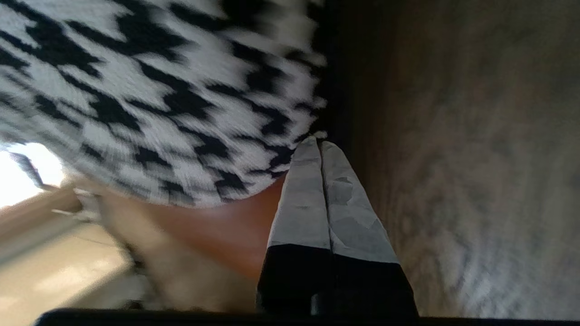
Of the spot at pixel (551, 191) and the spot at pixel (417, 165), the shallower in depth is the spot at pixel (551, 191).
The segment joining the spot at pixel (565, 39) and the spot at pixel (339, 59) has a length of 0.104 metres.
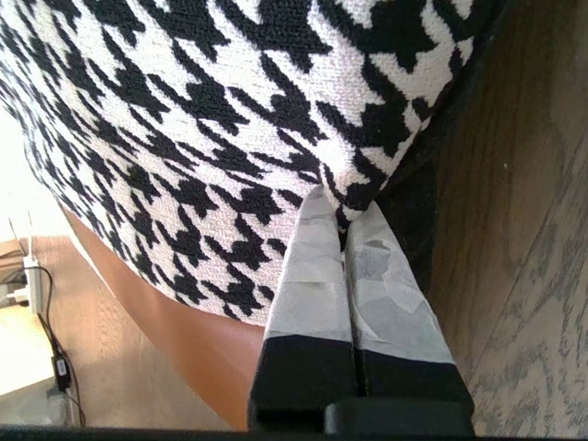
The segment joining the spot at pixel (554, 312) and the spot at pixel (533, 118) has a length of 0.090 metres.
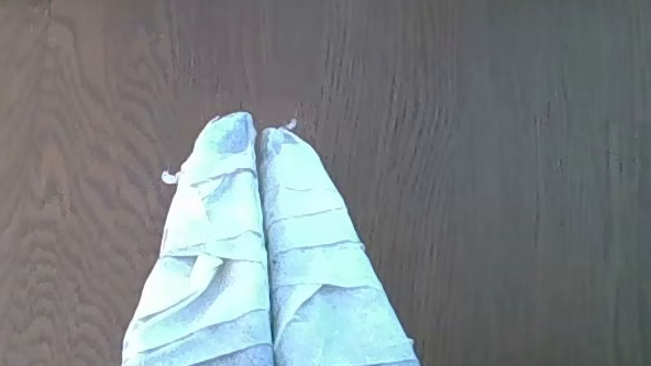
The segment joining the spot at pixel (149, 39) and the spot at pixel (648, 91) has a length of 0.468 metres.
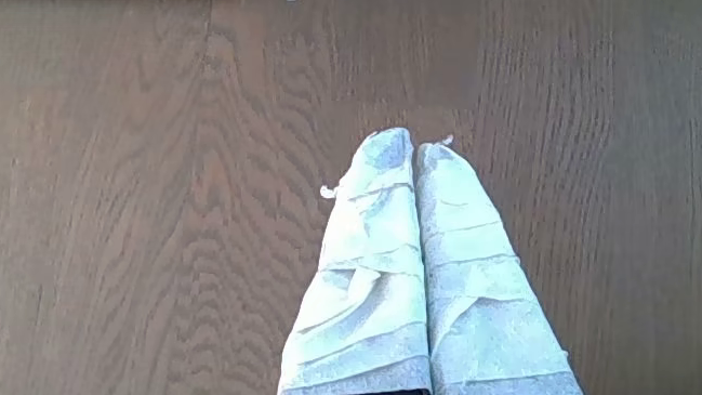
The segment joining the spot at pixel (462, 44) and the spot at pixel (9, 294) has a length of 0.485 metres.
